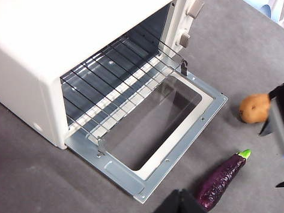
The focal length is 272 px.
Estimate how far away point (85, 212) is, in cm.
43.8
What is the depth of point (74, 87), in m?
0.527
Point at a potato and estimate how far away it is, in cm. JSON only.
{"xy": [254, 107], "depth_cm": 57.7}
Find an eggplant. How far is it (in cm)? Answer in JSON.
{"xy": [221, 180], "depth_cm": 49.2}
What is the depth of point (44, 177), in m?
0.446
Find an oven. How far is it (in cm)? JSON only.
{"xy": [43, 53], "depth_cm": 31.1}
